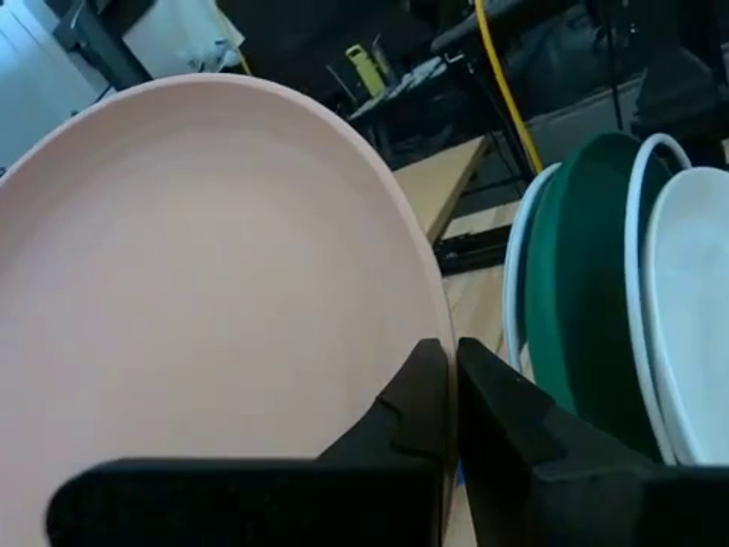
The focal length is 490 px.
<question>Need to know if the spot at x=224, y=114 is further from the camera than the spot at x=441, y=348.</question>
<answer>Yes.</answer>
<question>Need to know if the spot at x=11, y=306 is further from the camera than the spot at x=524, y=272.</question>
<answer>No.</answer>
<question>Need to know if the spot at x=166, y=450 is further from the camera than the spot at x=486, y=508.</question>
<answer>Yes.</answer>
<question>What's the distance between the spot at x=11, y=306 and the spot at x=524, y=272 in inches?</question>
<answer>The distance is about 8.8 inches.</answer>
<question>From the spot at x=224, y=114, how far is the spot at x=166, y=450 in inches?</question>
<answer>~4.3 inches</answer>
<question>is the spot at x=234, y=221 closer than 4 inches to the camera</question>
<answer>No.</answer>
